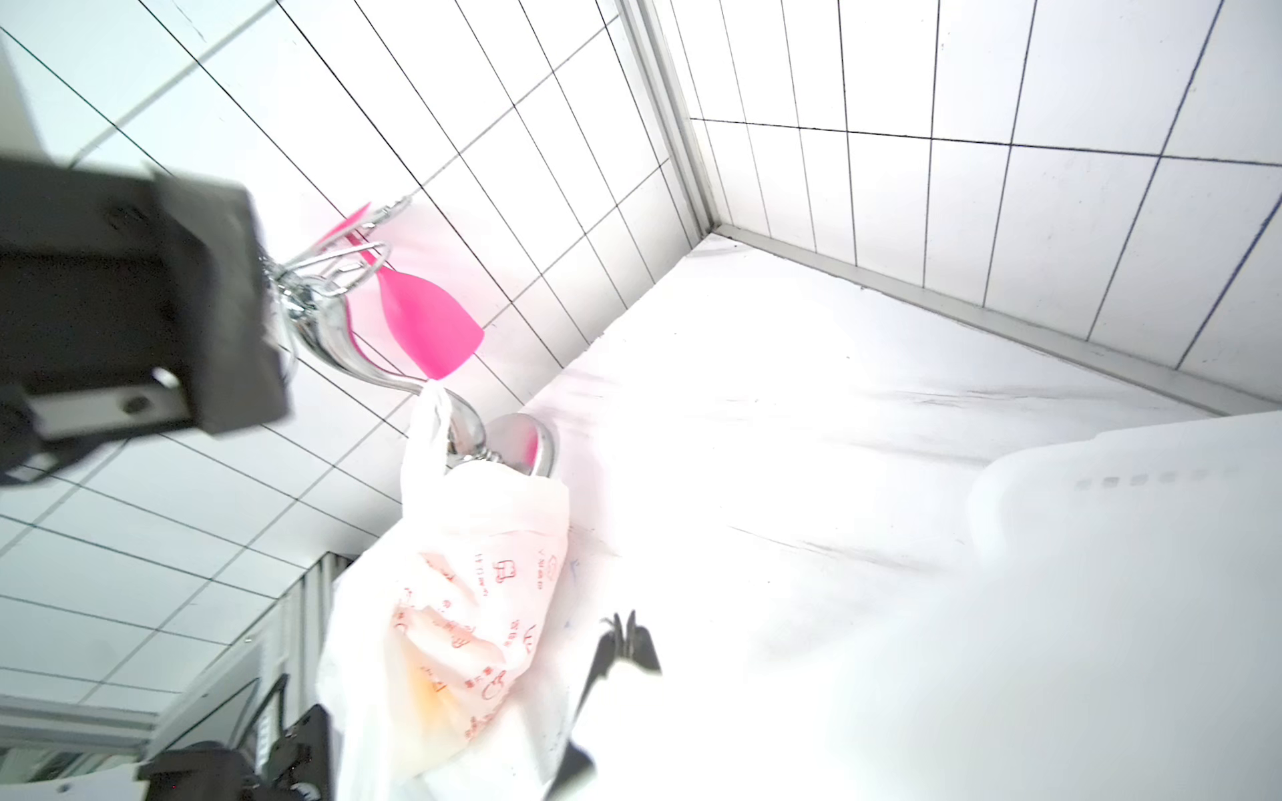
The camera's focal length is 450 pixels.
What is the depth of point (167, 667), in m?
0.59
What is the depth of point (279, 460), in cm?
54.6
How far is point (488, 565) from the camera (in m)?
0.34
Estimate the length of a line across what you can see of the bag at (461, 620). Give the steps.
Actual span ≈ 17.8 cm
Endpoints: (344, 572), (534, 651)
Span in pixels = √((534 - 344)² + (651 - 572)²) = 206 px
